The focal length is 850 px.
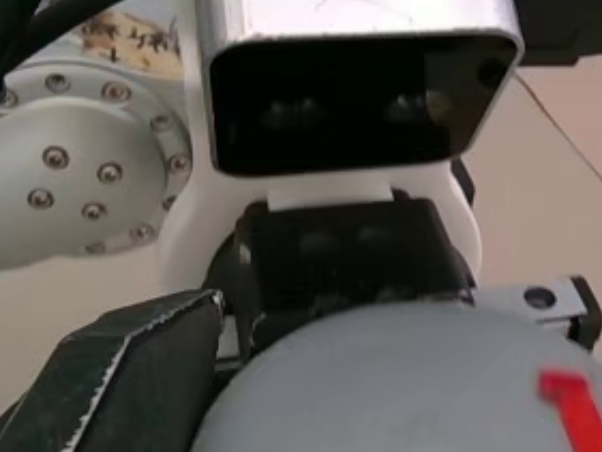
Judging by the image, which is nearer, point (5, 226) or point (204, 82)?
point (204, 82)

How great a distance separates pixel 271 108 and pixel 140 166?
0.307 feet

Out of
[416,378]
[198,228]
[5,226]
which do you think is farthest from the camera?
[5,226]

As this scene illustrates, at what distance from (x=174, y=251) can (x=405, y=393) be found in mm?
87

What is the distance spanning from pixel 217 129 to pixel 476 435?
60 millimetres

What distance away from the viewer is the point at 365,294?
132 millimetres

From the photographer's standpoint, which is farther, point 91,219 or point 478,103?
point 91,219

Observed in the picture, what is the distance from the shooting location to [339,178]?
0.147 m

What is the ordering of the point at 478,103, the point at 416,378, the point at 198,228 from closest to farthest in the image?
the point at 416,378, the point at 478,103, the point at 198,228

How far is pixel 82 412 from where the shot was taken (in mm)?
69

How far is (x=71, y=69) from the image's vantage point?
19.7 cm

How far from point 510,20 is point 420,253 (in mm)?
44

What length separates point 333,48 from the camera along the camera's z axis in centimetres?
10.6

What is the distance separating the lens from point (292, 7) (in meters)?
0.104

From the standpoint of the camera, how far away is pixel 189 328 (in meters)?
0.090

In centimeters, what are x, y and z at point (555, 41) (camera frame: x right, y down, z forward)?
(4.1, -3.0, 13.3)

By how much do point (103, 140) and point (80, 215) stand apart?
2.1 centimetres

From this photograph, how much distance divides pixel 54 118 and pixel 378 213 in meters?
0.089

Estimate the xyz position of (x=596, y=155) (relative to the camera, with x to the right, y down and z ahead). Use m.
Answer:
(0.198, -0.047, 0.545)

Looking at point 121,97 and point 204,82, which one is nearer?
point 204,82

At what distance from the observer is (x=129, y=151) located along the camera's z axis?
20.4cm

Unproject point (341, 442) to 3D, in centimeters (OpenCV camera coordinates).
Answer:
(0.4, 2.2, 8.6)

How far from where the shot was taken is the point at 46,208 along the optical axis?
0.210 m
